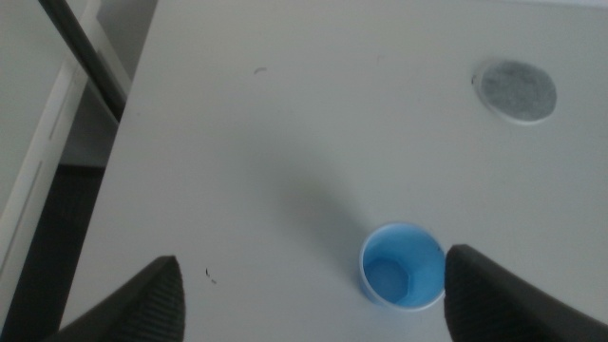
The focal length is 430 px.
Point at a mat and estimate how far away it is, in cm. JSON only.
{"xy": [517, 92], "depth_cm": 50.2}
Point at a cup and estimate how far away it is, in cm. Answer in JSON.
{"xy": [402, 266], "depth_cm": 40.5}
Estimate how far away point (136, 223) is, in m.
0.43
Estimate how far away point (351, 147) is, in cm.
47.1
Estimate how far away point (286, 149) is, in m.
0.47
